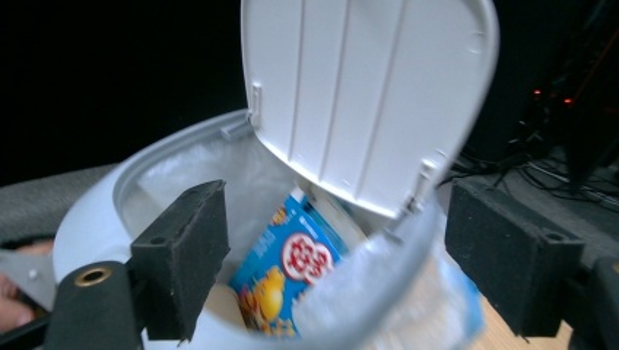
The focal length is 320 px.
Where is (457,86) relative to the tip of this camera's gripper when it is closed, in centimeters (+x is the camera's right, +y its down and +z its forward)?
(6.1, -4.8, 3.7)

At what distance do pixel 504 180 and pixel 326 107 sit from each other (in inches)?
68.52

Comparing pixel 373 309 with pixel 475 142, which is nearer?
pixel 373 309

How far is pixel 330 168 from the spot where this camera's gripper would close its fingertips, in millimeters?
123

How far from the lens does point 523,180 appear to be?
1.648 meters

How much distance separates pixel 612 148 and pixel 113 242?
163.5cm

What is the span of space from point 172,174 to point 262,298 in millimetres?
154

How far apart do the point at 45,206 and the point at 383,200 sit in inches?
64.54

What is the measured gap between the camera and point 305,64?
0.216 meters

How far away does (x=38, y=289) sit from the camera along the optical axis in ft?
0.876

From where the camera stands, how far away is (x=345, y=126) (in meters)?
0.212

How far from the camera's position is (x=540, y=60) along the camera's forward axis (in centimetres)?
134.6

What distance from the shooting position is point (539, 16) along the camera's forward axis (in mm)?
1293

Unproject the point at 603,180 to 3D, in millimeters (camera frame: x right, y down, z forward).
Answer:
(1532, 28, 1639)

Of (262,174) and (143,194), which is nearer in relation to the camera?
(143,194)

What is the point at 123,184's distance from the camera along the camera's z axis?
0.650ft

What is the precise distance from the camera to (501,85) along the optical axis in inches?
57.52

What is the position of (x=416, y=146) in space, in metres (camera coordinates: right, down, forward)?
(0.060, -0.016, 0.178)

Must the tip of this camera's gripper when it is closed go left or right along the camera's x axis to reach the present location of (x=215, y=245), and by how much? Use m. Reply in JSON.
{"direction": "left", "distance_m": 0.033}

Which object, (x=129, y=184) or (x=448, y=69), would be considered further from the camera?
(x=129, y=184)

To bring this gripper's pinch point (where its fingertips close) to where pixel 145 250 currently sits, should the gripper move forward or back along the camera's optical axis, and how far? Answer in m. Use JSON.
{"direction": "back", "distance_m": 0.052}

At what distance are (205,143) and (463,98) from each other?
188mm

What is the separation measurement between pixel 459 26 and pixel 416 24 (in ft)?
0.067

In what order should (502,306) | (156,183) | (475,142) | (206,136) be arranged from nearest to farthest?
(502,306)
(156,183)
(206,136)
(475,142)

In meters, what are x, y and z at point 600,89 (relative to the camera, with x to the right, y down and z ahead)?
(1.433, -0.418, 1.550)

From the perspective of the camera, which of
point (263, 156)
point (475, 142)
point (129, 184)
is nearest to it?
point (129, 184)

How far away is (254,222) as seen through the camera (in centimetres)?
31.5
